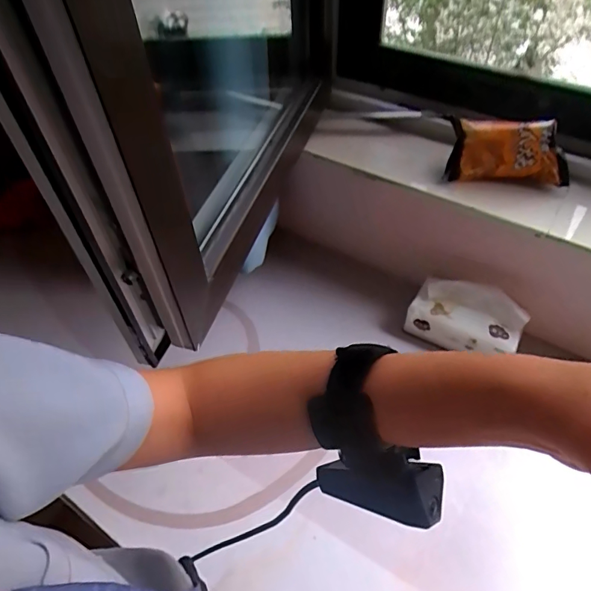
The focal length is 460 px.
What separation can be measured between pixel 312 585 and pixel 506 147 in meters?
0.594

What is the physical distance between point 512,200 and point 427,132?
0.650 ft

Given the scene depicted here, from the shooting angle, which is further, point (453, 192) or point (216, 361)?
point (453, 192)

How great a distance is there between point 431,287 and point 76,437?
0.569 metres

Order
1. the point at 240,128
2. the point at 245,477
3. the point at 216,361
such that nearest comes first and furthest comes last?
the point at 216,361 → the point at 245,477 → the point at 240,128

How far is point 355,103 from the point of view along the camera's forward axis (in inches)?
31.84

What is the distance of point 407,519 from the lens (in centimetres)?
24.8

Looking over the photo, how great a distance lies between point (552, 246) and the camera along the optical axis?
577mm

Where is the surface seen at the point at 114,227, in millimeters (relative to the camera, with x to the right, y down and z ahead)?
(-139, -52, 350)

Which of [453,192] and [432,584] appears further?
[453,192]

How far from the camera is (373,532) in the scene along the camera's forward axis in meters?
0.531

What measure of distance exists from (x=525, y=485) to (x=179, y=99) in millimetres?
739

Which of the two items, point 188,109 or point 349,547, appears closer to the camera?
point 349,547

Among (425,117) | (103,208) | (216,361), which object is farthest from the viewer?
(425,117)

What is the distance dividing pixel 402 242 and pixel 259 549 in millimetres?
497

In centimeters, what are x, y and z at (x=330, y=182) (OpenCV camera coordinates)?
(5.4, -17.6, 70.9)

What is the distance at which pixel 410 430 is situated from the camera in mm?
229

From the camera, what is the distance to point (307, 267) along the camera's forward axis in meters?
0.898

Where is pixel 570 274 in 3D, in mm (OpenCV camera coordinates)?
(356, -27, 589)

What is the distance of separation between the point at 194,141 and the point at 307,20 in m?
0.305

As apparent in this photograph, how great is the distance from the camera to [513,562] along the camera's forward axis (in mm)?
525

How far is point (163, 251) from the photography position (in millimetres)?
933

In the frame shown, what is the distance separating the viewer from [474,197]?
63.8cm
